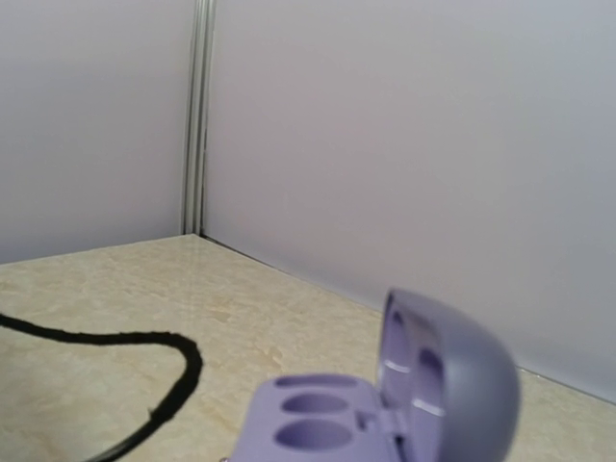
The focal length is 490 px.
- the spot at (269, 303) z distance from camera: 69 centimeters
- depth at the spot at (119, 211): 91 centimeters
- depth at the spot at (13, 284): 64 centimeters
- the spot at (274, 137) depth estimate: 85 centimeters
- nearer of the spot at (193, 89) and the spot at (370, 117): the spot at (370, 117)
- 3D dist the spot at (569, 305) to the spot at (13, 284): 74 centimeters
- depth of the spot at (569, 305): 55 centimeters
